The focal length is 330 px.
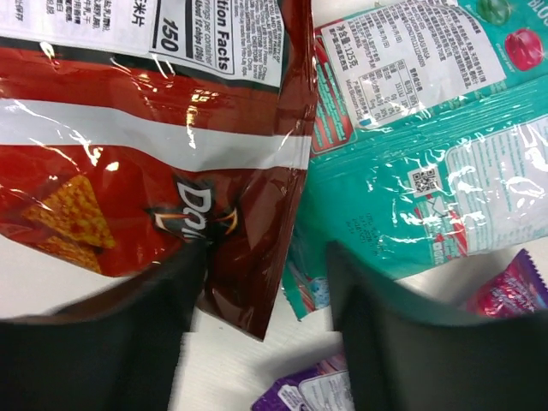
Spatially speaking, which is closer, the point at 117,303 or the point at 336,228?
the point at 117,303

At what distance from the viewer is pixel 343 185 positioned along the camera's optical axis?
14.7cm

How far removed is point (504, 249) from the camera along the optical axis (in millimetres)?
180

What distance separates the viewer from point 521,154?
0.450ft

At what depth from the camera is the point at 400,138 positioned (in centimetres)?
14.0

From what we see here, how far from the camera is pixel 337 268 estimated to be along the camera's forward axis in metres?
0.12

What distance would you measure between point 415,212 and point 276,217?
62mm

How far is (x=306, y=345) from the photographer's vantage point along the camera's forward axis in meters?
0.20

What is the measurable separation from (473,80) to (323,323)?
0.469 ft

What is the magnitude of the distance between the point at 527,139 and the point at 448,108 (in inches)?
1.37

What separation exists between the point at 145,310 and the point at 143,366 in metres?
0.01

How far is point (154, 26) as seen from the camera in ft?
0.33

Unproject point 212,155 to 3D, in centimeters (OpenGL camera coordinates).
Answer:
(-2.3, 1.8, -11.6)

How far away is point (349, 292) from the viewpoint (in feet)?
0.34

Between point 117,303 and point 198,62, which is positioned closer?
point 117,303

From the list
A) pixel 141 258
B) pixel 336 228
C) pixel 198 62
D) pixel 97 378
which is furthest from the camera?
pixel 336 228

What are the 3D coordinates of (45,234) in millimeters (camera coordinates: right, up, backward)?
(-84, -9, -118)

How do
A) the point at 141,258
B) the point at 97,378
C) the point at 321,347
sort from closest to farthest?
the point at 97,378
the point at 141,258
the point at 321,347

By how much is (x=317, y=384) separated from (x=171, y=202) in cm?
12.6

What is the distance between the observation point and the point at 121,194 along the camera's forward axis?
0.11 metres

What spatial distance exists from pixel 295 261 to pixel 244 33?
0.331 ft

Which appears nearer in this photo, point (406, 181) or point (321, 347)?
point (406, 181)

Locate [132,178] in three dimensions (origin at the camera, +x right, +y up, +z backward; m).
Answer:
(-0.050, 0.010, -0.113)
